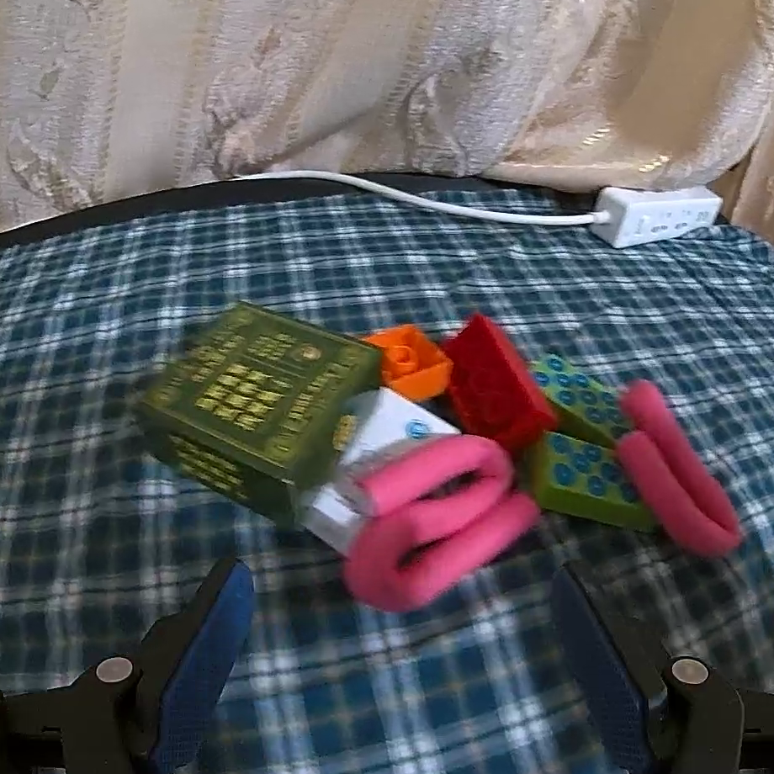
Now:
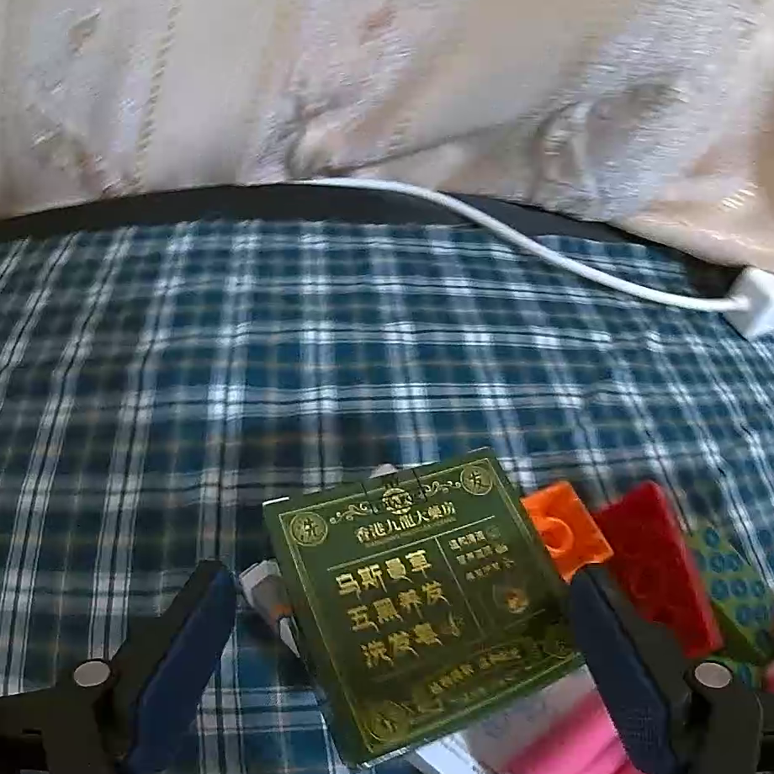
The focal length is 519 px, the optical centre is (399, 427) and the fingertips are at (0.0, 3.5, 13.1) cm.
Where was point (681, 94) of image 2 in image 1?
[502, 55]
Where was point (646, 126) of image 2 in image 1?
[481, 86]
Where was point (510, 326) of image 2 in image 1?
[388, 252]
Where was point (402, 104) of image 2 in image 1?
[293, 105]
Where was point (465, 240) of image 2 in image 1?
[356, 203]
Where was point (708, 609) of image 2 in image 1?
[543, 400]
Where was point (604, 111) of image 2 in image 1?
[445, 81]
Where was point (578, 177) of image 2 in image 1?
[440, 139]
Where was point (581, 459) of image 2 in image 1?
[441, 327]
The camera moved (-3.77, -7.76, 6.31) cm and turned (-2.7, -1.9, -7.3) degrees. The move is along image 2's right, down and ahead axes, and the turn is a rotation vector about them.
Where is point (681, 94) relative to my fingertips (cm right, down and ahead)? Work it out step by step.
Same point in image 1: (502, 55)
Lens distortion: too large to triangulate
Depth ≈ 20.1 cm
Right of the camera ≈ 14.9 cm
Down from the camera ≈ -17.5 cm
Offset = (right, down, depth) − fingertips = (14.9, -17.5, 20.1) − (0.0, 3.5, 13.1) = (14.9, -21.0, 7.0) cm
Would the fingertips close on that exact spot? no
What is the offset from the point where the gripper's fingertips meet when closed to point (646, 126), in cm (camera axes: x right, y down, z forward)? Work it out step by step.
Same point in image 1: (481, 86)
Lens distortion: too large to triangulate
Depth ≈ 22.9 cm
Right of the camera ≈ 13.8 cm
Down from the camera ≈ -16.8 cm
Offset = (right, down, depth) − fingertips = (13.8, -16.8, 22.9) − (0.0, 3.5, 13.1) = (13.8, -20.3, 9.8) cm
Would the fingertips close on that exact spot? no
